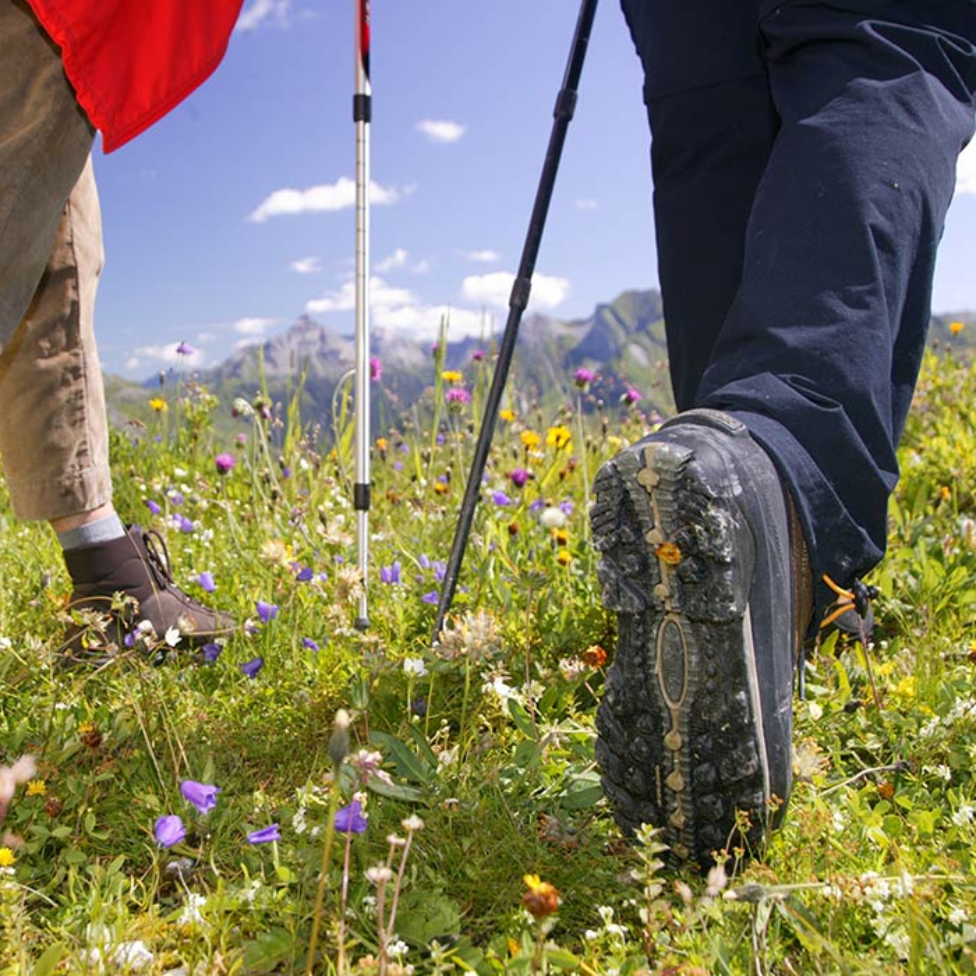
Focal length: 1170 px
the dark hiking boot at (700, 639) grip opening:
11 cm
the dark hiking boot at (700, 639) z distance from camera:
72 cm
